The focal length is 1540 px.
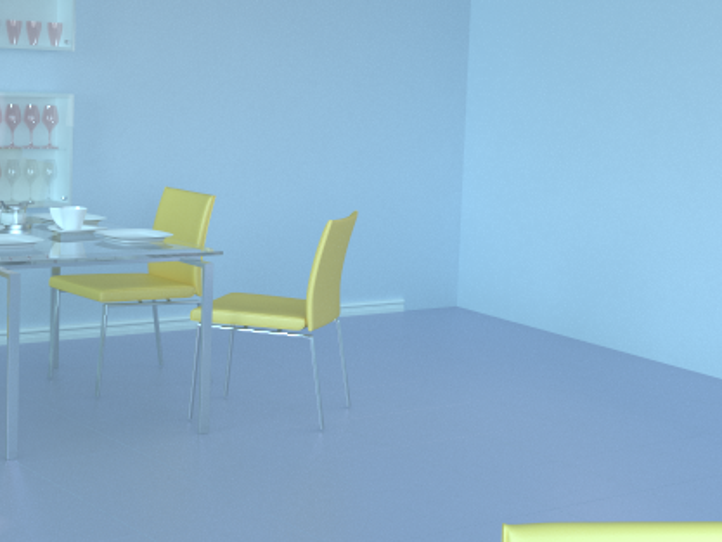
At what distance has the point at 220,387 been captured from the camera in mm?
5767

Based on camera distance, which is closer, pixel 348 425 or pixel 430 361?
pixel 348 425

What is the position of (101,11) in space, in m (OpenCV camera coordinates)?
(-1.06, -1.07, 6.48)

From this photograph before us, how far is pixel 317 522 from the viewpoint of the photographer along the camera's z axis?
13.6 feet

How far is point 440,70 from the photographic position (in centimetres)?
749

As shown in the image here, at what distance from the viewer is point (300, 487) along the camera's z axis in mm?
4481

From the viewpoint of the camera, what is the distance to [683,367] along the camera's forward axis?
6342 millimetres

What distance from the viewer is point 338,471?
4.65 meters

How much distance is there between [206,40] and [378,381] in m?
1.81

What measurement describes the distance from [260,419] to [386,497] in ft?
3.23

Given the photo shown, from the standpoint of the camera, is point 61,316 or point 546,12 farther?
point 546,12

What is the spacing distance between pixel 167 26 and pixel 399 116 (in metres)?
1.28

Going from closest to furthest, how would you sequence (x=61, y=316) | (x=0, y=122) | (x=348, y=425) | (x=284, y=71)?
1. (x=348, y=425)
2. (x=0, y=122)
3. (x=61, y=316)
4. (x=284, y=71)

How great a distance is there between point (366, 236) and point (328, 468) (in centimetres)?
280

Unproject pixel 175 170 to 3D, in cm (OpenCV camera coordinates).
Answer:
(-79, -44, 677)

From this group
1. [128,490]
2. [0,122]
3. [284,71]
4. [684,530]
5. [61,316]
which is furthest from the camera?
[284,71]

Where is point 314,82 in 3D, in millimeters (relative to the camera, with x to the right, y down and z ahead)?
(-211, -865, 7096)

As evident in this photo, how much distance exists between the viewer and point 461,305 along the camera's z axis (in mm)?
7716

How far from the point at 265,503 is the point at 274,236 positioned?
2884mm

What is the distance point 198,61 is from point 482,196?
159 cm

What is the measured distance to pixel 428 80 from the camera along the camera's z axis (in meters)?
7.46

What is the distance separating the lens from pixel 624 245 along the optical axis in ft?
21.7

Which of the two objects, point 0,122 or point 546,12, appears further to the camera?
point 546,12
